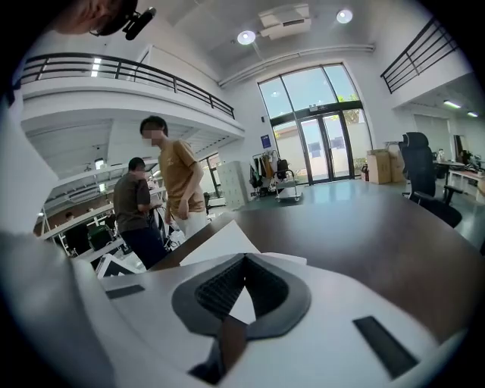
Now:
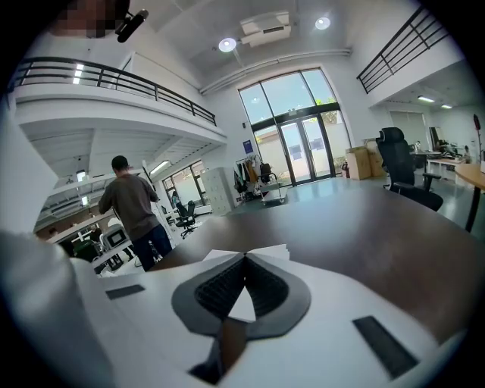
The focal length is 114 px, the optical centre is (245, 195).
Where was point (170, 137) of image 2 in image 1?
[188, 129]
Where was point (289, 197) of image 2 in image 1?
[305, 196]
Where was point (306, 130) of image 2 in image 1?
[327, 128]
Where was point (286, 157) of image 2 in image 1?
[304, 154]
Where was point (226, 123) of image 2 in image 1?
[245, 116]
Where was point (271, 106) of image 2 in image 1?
[291, 101]
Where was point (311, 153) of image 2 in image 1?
[330, 152]
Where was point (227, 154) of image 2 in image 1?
[244, 148]
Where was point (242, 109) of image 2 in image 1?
[262, 103]
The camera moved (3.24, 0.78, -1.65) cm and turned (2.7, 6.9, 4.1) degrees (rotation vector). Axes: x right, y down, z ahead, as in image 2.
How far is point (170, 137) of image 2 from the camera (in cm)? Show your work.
In image 1: (188, 129)
Lens distortion: too large to triangulate
Depth ≈ 251.0 cm
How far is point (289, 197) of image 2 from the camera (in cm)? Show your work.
In image 1: (305, 196)
Lens distortion: small
Without the rotation = (305, 196) rotated by (-2.7, -6.9, -4.1) degrees = (289, 198)
Shift in y = 198 − 197 = 1 px, too small to triangulate
Depth ≈ 317.1 cm
